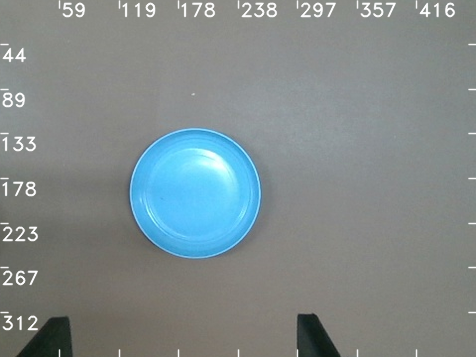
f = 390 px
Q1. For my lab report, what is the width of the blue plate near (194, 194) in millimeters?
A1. About 199mm across.

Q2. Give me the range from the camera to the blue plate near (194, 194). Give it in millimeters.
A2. The camera is 593mm from the blue plate near (194, 194).

